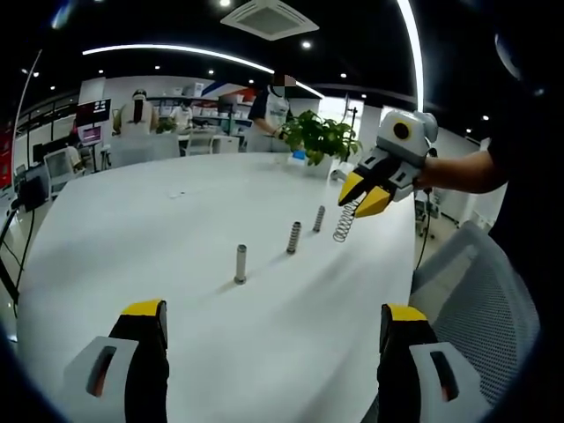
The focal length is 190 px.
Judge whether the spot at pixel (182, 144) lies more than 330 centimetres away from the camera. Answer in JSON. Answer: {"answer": false}
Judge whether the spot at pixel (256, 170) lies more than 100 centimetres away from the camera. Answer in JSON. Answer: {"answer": false}
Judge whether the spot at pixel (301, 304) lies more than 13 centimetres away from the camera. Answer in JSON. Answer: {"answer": true}
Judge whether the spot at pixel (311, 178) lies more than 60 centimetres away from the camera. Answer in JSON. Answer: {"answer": true}
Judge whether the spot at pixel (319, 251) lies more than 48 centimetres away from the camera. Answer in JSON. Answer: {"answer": false}
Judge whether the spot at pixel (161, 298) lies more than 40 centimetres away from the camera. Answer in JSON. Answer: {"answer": false}
